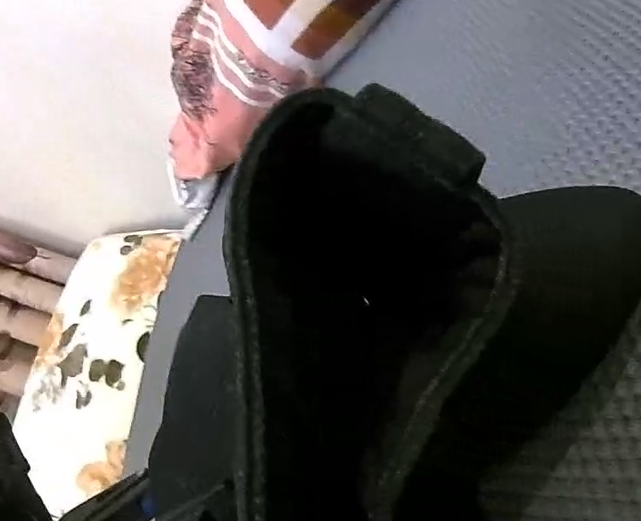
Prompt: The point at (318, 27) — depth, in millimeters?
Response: About 427 millimeters.

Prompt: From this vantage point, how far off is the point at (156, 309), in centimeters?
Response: Depth: 92.8 centimeters.

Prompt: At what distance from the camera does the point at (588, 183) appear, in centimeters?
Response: It's 15.9 centimeters away.

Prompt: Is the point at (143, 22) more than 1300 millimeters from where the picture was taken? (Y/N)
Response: N

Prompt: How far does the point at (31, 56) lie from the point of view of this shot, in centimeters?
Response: Roughly 74.6 centimeters.

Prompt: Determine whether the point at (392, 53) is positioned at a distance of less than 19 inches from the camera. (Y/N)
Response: Y

